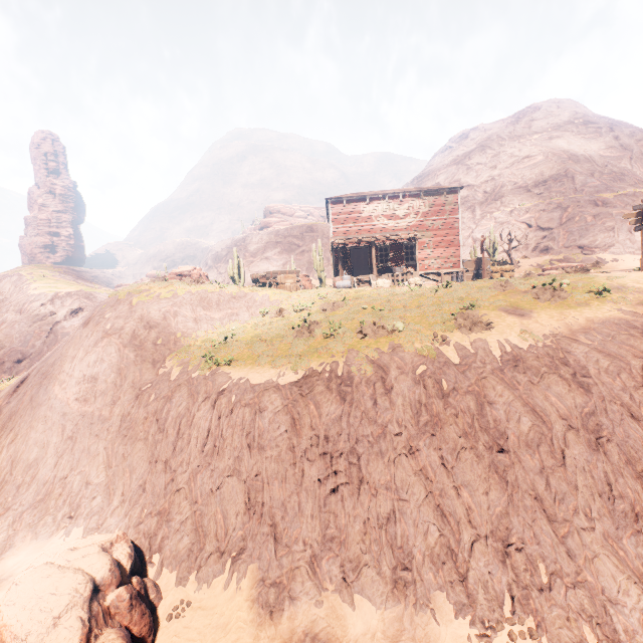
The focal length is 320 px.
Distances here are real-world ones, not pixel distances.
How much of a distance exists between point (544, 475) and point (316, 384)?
21.0 feet

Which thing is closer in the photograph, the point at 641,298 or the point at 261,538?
the point at 261,538

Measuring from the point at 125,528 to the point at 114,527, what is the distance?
1.70ft

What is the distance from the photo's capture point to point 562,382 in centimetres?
905

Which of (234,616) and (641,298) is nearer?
(234,616)

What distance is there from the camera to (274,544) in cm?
865

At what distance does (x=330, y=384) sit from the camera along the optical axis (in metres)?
10.3

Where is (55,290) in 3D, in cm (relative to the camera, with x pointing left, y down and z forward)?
(3247, -374, 3928)

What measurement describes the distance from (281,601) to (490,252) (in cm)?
3466

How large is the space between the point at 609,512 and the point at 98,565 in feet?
37.5

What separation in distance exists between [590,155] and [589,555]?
56717 mm

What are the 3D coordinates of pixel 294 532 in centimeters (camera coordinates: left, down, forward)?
(72, 574, 872)

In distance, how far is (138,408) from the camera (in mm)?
12562

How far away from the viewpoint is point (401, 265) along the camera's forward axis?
998 inches

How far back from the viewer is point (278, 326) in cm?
1620

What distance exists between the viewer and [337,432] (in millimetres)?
9336

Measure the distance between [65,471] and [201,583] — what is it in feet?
24.4

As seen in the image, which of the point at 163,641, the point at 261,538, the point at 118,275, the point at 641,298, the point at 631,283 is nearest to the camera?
the point at 163,641

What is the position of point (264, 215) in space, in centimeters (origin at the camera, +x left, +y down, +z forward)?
(1217, -2273, 6894)

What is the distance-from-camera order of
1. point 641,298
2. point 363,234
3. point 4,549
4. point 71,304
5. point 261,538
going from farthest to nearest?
1. point 71,304
2. point 363,234
3. point 641,298
4. point 4,549
5. point 261,538

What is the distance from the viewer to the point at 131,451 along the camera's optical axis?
11547 millimetres

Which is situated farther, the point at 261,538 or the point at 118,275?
the point at 118,275

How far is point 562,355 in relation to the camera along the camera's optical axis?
9742mm
